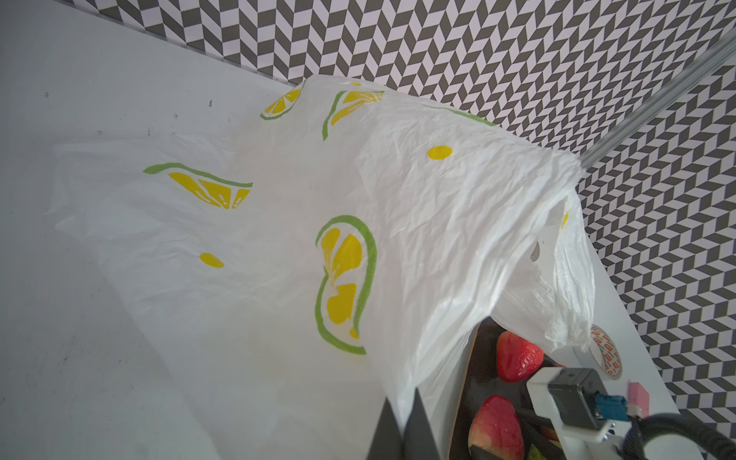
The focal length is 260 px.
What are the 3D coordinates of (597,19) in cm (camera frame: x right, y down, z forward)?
(37.8, -38.4, 46.7)

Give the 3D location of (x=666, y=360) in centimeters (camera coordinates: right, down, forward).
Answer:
(63.2, 24.5, 58.3)

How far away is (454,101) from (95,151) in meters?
0.58

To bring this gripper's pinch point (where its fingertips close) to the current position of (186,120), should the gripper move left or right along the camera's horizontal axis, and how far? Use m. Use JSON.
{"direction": "left", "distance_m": 0.265}

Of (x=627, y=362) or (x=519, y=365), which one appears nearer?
(x=519, y=365)

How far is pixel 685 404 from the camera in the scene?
0.54 meters

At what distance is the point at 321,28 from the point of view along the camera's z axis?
0.42m

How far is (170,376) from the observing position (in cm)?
22.0

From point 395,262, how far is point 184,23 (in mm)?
526

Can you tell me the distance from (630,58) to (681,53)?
10.8cm

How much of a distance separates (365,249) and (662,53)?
80.0 cm

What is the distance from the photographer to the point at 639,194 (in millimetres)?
650

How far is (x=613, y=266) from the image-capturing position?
696 mm

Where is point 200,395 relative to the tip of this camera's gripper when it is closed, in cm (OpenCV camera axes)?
(-16.2, 7.1, 12.8)

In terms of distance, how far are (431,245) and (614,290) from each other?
0.77 metres

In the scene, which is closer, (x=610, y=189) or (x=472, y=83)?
(x=472, y=83)

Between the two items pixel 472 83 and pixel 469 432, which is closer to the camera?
pixel 469 432

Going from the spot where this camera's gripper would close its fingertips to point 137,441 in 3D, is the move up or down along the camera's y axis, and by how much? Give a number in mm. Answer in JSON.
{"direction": "down", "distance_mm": 89}

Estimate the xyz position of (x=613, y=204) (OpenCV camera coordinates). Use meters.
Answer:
(0.614, -0.105, 0.704)

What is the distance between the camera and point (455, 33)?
0.46m

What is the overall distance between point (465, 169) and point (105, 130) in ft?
1.32

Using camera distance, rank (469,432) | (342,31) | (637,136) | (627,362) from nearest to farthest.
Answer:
(469,432) → (342,31) → (627,362) → (637,136)

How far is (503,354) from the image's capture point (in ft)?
1.13

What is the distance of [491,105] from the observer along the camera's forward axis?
0.58 metres

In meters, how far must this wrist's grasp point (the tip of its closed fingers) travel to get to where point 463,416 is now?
0.27

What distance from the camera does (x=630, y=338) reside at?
1.871 feet

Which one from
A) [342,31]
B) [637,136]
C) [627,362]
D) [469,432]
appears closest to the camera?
[469,432]
